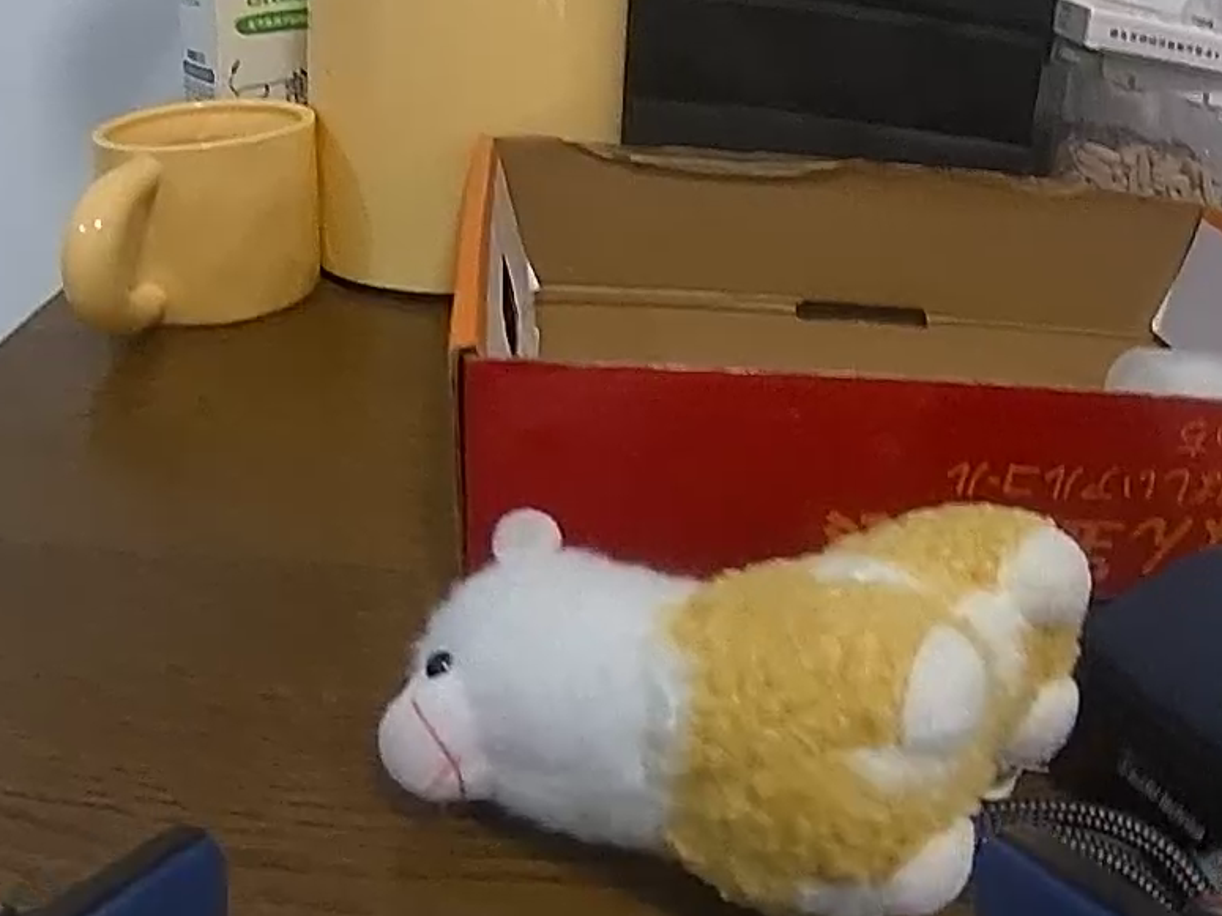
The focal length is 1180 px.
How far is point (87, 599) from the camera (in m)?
0.29
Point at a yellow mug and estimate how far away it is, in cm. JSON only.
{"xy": [194, 223], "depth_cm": 43.1}
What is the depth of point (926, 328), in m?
0.49
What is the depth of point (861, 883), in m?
0.18
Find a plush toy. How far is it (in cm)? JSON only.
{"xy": [808, 729], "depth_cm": 17.3}
